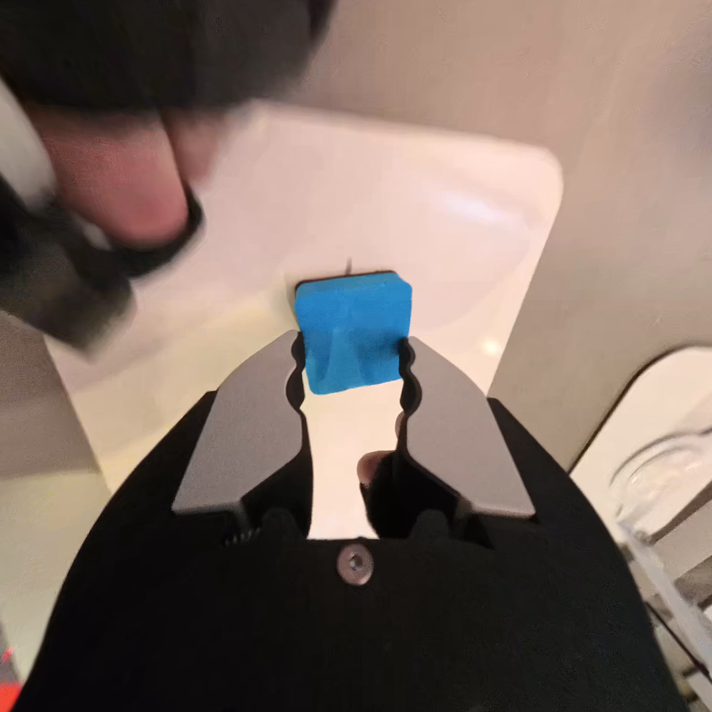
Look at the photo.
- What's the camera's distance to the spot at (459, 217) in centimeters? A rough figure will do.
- 14 cm
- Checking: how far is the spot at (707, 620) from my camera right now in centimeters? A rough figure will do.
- 272 cm
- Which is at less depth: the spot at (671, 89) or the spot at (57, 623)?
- the spot at (57, 623)
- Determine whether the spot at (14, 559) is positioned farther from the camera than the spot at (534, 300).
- yes
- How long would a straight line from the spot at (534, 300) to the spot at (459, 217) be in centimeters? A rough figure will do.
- 7 cm
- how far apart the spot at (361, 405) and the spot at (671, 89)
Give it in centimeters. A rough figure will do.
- 20 cm
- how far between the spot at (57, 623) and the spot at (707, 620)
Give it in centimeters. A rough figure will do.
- 483 cm
